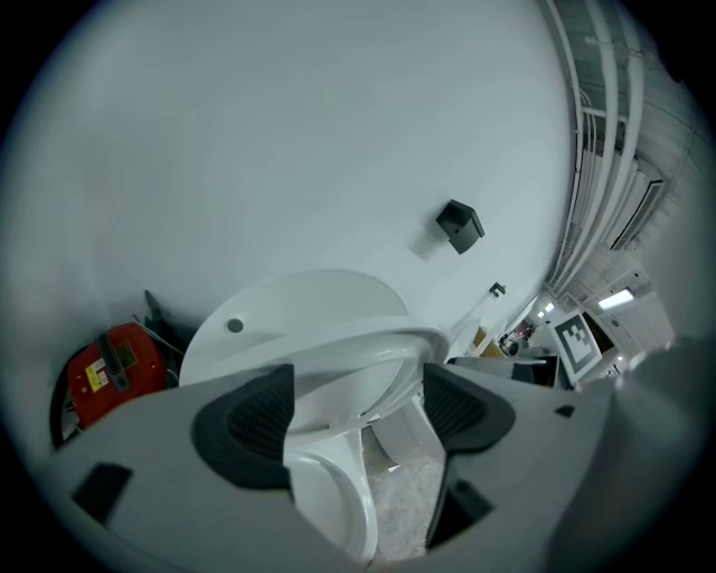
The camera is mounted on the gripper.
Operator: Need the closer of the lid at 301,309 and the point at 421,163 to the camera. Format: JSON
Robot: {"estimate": "lid at 301,309"}
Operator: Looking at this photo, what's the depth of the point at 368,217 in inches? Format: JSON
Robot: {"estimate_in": 18.2}
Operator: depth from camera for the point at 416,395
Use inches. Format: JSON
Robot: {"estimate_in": 26.7}
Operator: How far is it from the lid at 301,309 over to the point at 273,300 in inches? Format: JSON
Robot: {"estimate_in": 1.3}
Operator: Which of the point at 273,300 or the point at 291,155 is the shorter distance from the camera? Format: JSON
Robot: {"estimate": "point at 273,300"}
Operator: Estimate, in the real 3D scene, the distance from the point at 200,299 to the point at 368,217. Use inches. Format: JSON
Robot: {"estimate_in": 22.2}
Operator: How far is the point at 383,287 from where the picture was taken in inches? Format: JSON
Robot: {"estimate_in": 8.3}
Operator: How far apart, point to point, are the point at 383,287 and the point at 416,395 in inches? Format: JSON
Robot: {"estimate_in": 29.0}
